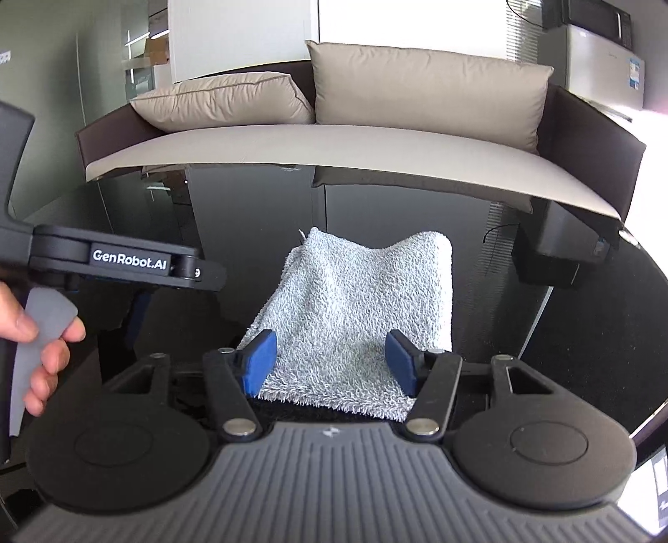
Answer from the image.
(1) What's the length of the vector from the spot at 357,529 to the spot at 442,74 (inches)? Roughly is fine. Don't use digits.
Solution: Fifty-two inches.
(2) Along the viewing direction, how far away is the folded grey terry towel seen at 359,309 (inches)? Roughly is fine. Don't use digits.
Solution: Eight inches.
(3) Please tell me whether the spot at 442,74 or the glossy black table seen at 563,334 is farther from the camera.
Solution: The spot at 442,74.
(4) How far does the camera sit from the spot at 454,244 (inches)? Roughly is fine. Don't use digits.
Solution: Thirteen inches.
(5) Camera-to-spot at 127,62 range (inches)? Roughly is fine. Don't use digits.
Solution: Ninety-four inches.
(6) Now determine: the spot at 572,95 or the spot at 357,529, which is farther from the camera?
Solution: The spot at 572,95.
